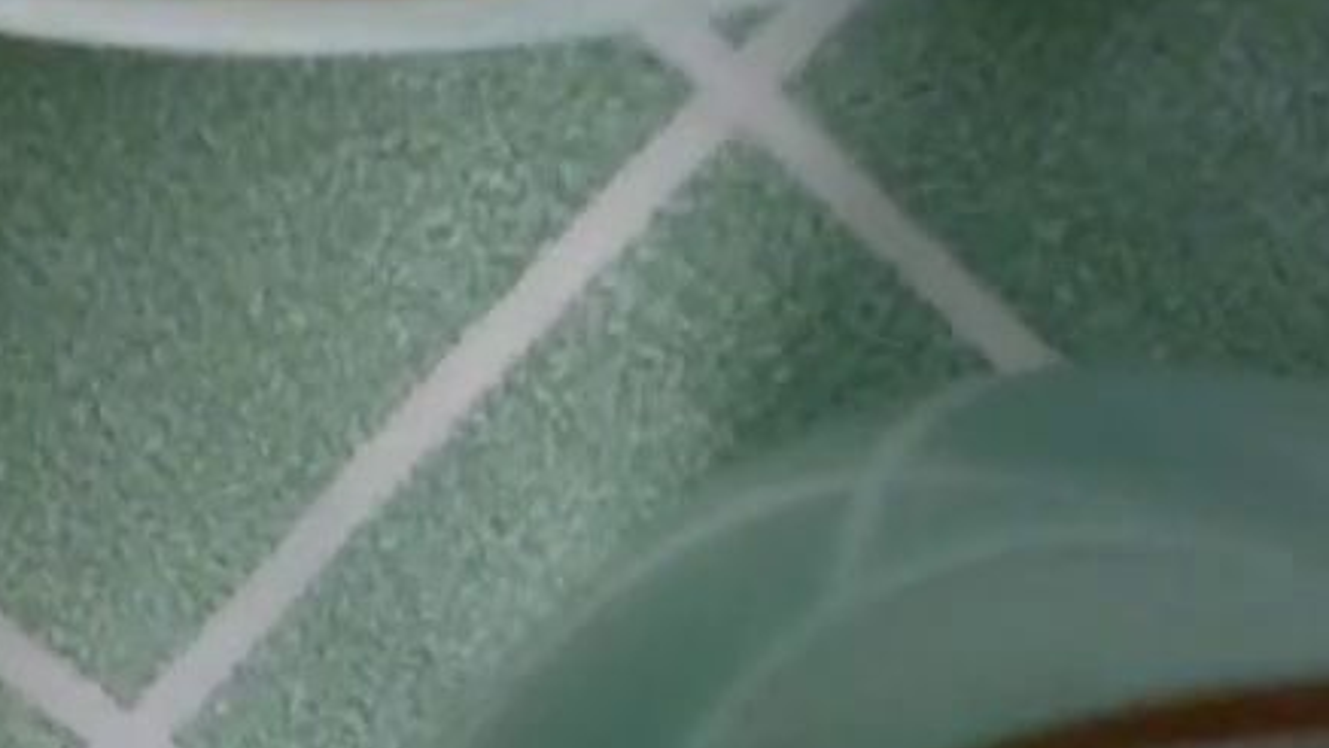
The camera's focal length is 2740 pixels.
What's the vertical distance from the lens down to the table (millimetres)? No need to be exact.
134 mm
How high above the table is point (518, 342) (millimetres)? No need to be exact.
0 mm
